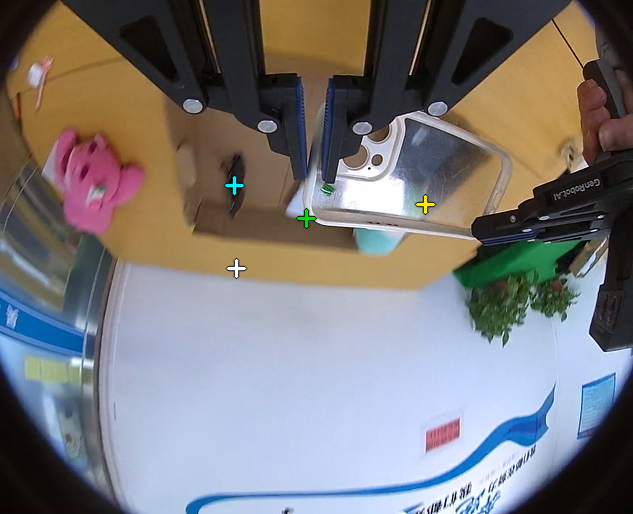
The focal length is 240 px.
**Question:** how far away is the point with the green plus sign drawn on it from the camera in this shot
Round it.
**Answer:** Estimated at 0.53 m.

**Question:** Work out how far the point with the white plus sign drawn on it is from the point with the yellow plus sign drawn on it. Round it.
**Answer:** Looks like 0.76 m.

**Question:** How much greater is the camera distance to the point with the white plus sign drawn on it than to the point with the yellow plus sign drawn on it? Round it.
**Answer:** Something like 0.66 m.

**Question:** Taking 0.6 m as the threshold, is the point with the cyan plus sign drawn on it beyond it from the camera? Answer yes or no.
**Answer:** No

